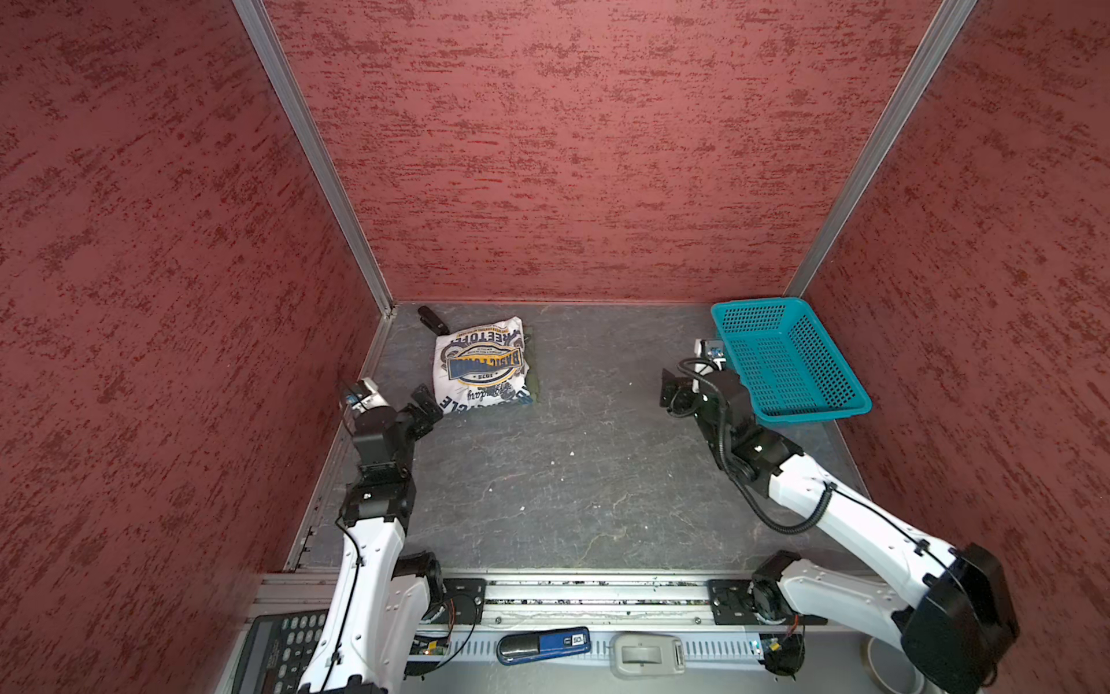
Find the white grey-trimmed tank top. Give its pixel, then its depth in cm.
(476, 365), 99.5 cm
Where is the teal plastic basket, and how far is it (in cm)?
(779, 349), 114.2 cm
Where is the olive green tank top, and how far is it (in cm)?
(528, 333), 113.2 cm
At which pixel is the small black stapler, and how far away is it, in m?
(427, 317), 1.163 m
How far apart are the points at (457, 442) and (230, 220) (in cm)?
59.0
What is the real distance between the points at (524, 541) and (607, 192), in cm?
78.5
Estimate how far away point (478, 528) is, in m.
0.84
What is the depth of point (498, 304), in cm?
124.3
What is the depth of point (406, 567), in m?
0.66
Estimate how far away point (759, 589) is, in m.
0.67
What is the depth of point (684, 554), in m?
0.81
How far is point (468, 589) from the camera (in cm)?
75.7
